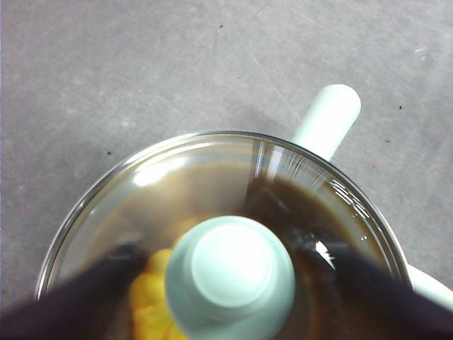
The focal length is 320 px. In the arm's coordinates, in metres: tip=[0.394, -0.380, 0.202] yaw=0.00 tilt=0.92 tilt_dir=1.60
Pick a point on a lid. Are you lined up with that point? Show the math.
Lid: at (290, 201)
Going straight down, the gripper lands at: (234, 247)
Error right in the picture: about 0.027 m
Error up in the picture: about 0.030 m
Picture right, in the arm's axes = (cos(yaw), sin(yaw)) = (cos(0.00), sin(0.00)) = (1.000, 0.000)
Picture up, in the arm's axes = (-sin(yaw), cos(yaw)) = (0.000, 1.000)
Move = error right * picture right + error up * picture up = 0.027 * (1.000, 0.000) + 0.030 * (0.000, 1.000) = (0.027, 0.030) m
New position = tip + move = (0.394, -0.380) + (0.027, 0.030) = (0.421, -0.350) m
Distance to move = sqrt(0.027^2 + 0.030^2) = 0.040 m
Lined up (within 0.02 m)? 0.040 >= 0.02, so no
